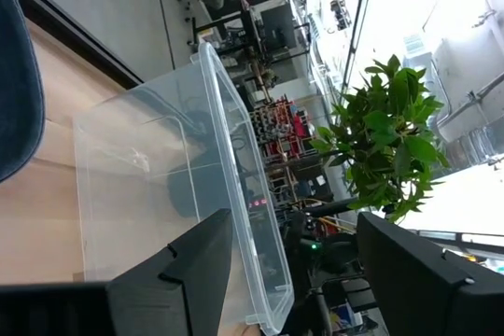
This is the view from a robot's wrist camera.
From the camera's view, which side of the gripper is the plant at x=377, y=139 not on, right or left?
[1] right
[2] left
[2]
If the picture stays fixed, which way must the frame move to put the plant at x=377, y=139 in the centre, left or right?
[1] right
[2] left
[1]
